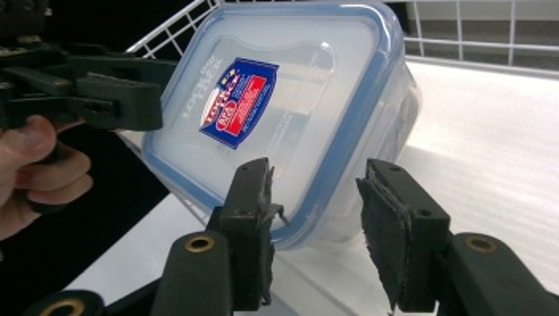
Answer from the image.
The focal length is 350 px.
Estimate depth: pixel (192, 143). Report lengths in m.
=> 0.189 m
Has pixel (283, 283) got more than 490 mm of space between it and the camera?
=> no
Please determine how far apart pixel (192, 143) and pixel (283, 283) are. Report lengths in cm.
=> 22.2 cm
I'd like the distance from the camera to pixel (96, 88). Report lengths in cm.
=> 17.2 cm
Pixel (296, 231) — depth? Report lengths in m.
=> 0.146 m
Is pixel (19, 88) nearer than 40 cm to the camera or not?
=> yes
